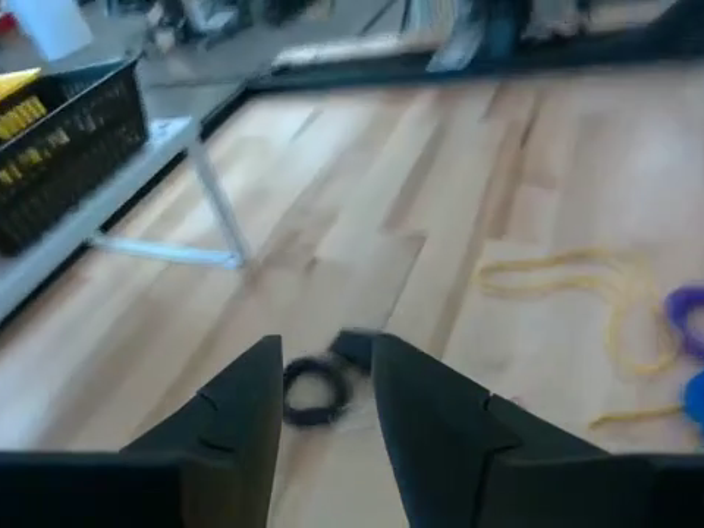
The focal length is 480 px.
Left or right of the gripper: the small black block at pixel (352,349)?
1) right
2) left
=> 1
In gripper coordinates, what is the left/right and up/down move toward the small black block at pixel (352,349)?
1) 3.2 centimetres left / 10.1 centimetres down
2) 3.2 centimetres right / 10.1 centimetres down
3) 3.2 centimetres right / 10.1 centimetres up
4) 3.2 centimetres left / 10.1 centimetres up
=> 2
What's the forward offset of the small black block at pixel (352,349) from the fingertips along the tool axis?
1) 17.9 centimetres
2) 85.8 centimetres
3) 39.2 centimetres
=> 1
